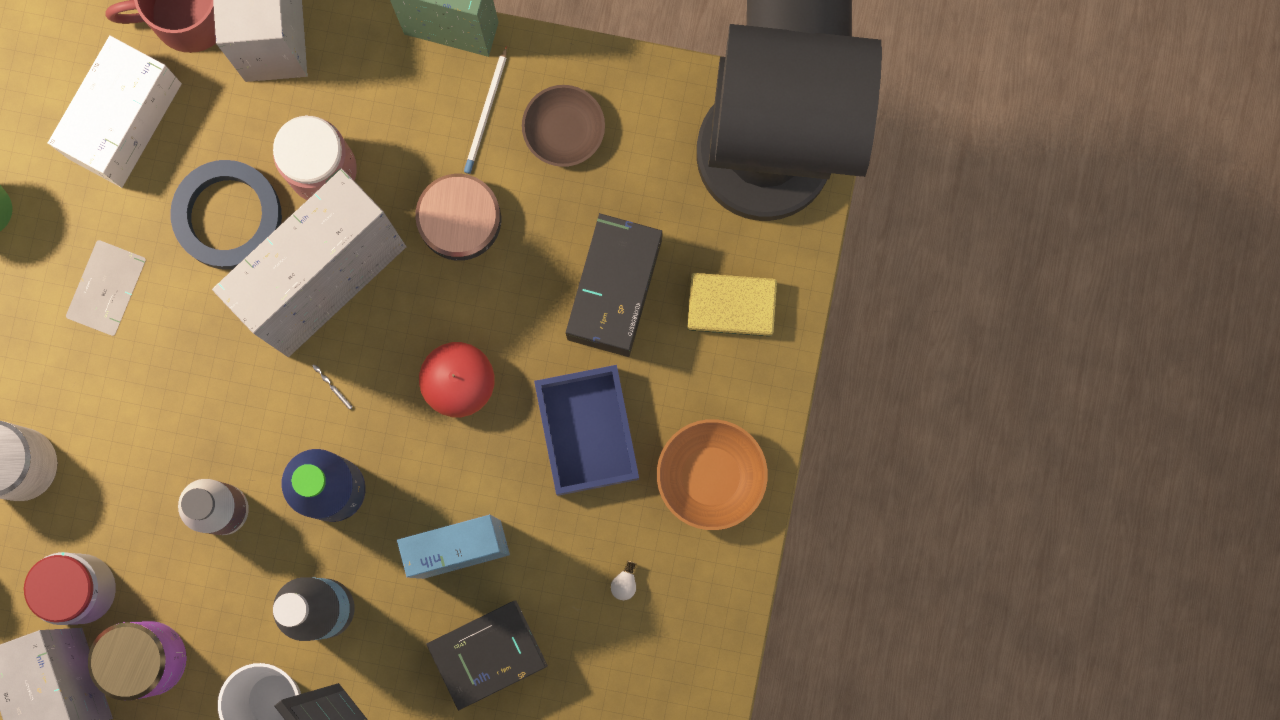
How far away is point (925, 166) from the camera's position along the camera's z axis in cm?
325.5

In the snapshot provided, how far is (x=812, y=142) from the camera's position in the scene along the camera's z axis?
1690mm

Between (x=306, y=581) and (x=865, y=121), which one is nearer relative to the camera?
(x=865, y=121)

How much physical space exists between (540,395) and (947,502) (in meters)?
1.099

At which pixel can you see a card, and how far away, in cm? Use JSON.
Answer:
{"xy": [105, 288], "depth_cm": 230.5}

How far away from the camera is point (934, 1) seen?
129.15 inches

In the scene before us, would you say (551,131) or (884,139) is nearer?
(551,131)

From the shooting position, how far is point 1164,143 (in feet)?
10.693

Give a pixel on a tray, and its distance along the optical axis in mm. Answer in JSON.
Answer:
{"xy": [586, 430], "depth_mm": 2289}

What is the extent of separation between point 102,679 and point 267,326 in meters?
0.376

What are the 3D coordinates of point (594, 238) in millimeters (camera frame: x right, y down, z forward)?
(-45, -120, 2243)

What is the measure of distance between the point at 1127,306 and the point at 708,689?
1.224 meters

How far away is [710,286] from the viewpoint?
2.282m

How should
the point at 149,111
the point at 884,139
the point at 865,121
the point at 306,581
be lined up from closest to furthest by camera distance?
the point at 865,121, the point at 306,581, the point at 149,111, the point at 884,139

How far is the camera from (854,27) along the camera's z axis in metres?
3.276

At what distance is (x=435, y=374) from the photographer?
7.322 feet

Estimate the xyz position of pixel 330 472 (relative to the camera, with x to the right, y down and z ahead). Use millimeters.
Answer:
(-292, 106, 2140)

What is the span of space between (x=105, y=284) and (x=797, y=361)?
0.708 m

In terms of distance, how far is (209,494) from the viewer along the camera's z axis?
2150 mm
